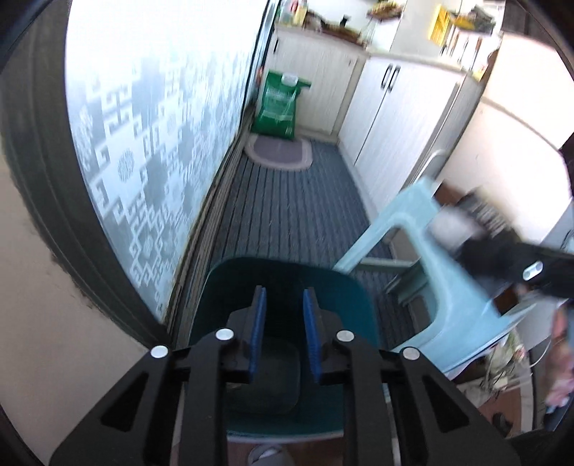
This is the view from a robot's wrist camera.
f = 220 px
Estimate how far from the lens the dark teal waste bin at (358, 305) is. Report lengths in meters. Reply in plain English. Estimated at 0.297 m.
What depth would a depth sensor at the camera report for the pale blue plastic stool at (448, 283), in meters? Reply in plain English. It's about 0.197 m away.
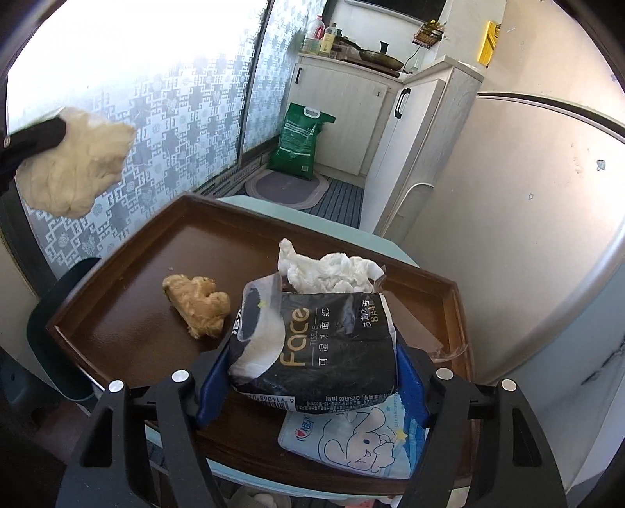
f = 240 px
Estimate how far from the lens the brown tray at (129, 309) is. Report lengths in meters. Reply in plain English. Estimated at 0.122 m.
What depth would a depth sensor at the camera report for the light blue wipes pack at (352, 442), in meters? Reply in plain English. It's about 0.089 m away.
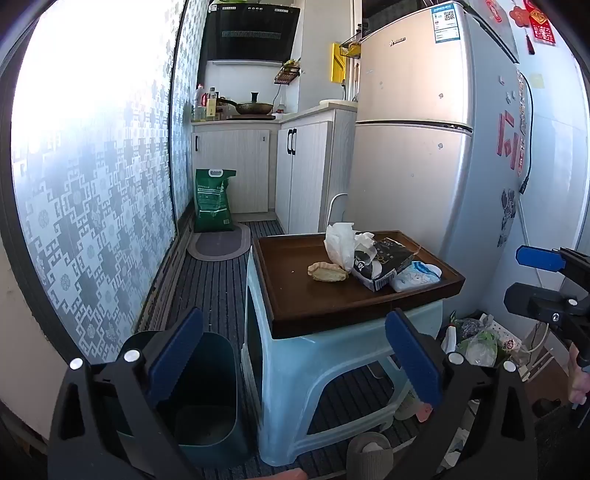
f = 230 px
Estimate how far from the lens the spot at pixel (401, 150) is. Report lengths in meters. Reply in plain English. Estimated at 0.424 m.
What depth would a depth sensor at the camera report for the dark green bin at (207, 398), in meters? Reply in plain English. It's about 0.441 m away.
